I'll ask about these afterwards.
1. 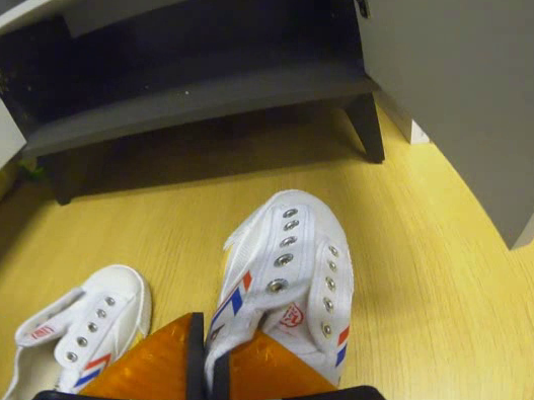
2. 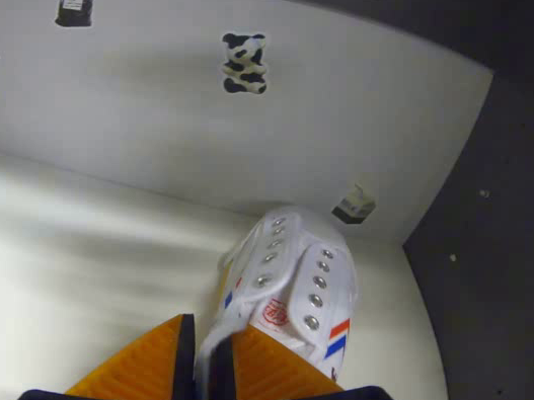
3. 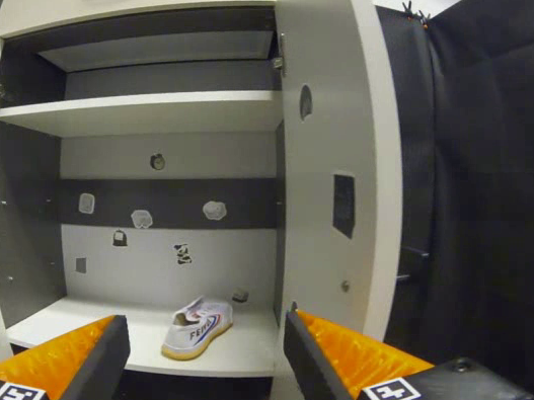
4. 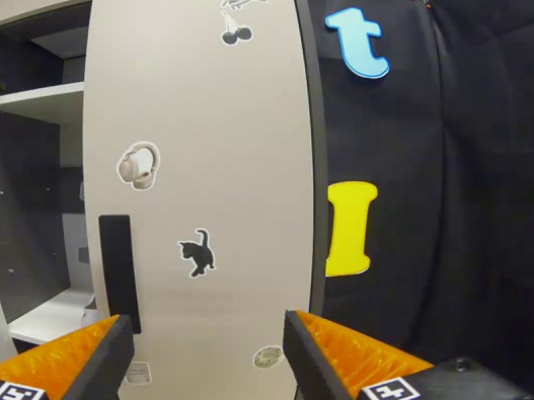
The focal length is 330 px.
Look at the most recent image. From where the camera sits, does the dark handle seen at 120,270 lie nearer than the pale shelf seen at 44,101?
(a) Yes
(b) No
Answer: (a) Yes
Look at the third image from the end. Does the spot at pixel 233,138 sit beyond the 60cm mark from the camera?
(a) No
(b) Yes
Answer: (a) No
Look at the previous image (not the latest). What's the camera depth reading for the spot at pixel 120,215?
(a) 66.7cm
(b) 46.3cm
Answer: (a) 66.7cm
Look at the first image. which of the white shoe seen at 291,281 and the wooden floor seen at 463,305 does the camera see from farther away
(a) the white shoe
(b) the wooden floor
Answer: (b) the wooden floor
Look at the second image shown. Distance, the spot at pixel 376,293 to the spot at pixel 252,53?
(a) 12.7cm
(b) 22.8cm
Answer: (b) 22.8cm
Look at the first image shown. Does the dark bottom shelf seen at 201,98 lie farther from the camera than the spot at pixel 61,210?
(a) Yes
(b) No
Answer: (b) No
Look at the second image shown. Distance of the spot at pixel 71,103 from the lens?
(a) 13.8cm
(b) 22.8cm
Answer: (b) 22.8cm
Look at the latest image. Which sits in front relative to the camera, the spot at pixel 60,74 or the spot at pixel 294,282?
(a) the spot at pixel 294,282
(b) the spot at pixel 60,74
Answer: (a) the spot at pixel 294,282
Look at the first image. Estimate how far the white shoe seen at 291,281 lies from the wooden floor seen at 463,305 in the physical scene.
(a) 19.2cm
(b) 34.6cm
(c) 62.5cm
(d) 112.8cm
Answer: (a) 19.2cm
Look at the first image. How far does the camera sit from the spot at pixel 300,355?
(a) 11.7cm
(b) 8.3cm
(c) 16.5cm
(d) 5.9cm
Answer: (a) 11.7cm
